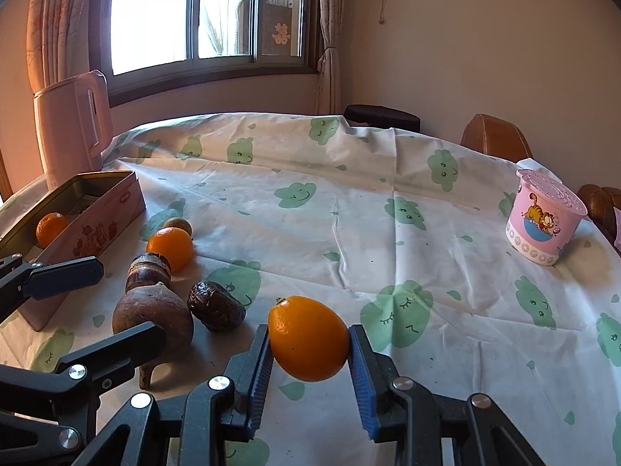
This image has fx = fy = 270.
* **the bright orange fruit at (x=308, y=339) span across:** 3 cm.
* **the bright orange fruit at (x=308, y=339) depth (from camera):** 10 cm.
